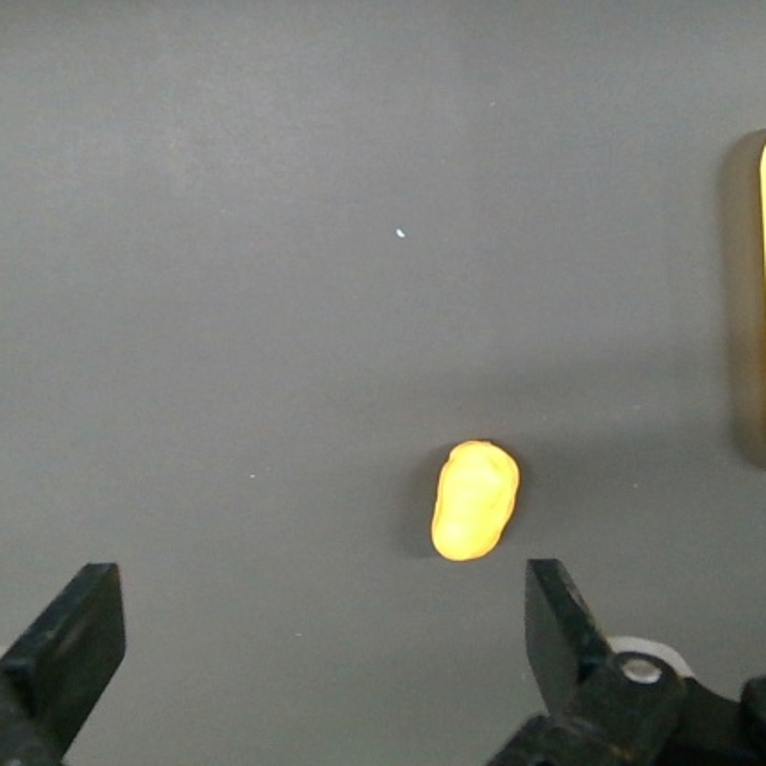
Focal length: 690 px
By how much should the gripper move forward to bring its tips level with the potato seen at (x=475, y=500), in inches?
13.4 in more.
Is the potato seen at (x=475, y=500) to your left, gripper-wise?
no
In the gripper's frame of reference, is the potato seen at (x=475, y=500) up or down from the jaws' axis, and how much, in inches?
Go 3.3 in down.
